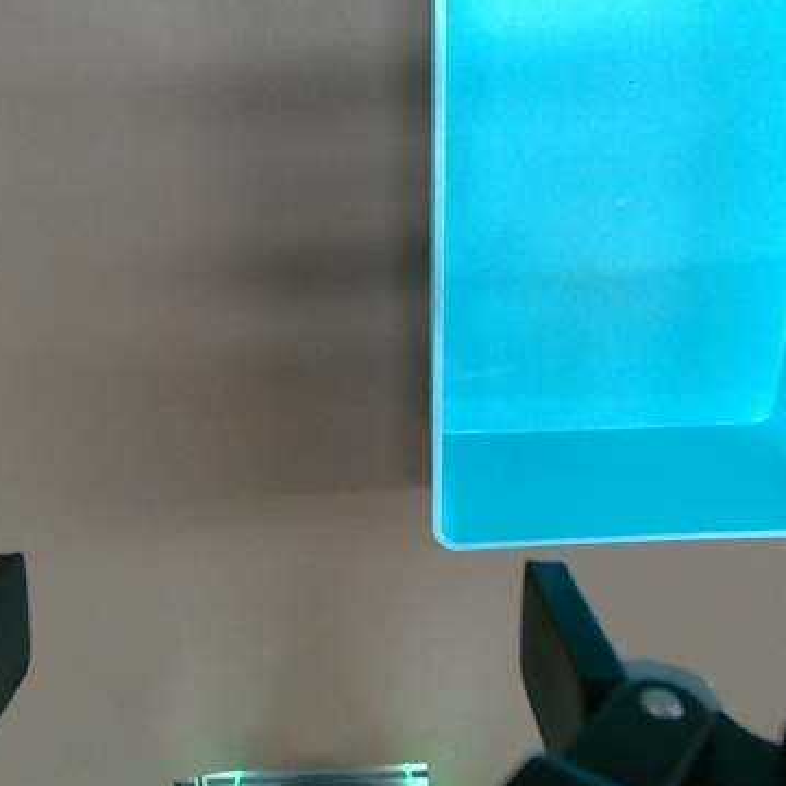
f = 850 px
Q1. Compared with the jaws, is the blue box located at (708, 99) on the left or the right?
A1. Right

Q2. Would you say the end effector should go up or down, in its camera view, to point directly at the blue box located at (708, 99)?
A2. Up

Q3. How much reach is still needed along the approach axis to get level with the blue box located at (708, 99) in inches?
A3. 12.5 in

